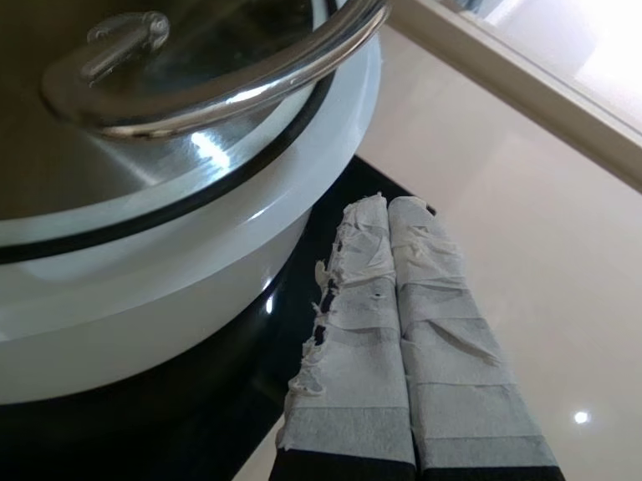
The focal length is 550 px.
Prompt: Estimate the camera's range to the handle at (224, 91). Give it in mm. A rough figure will do.
Response: 137 millimetres

Prompt: which of the pot wall at (56, 316) and pixel (558, 393) does the camera see from farther away
Response: pixel (558, 393)

Prompt: From where this photo was taken, how far away is pixel (561, 0)? Give it in mm. A rough figure will do.
Response: 615 millimetres

